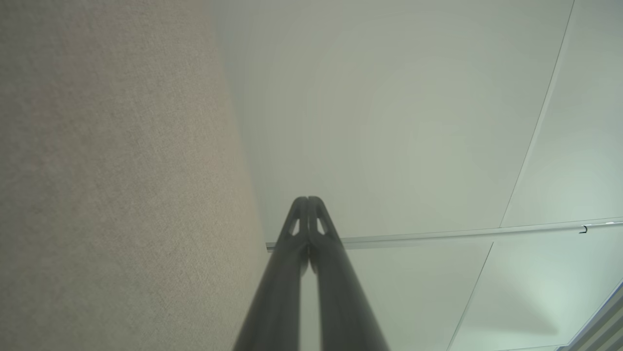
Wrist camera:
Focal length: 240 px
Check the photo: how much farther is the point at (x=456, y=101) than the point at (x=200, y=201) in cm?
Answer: 46.6
